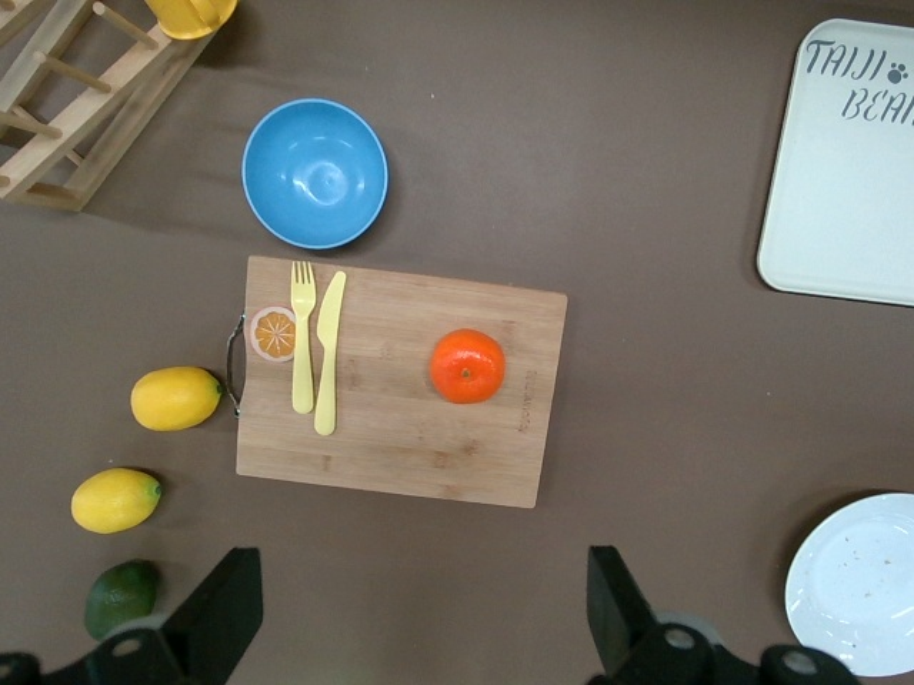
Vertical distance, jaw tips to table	43.2 centimeters
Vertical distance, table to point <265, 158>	3.8 centimeters
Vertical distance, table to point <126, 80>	6.6 centimeters
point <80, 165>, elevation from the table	2.3 centimeters
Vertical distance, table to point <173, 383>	4.7 centimeters
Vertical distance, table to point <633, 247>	0.0 centimeters
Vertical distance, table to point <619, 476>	0.0 centimeters
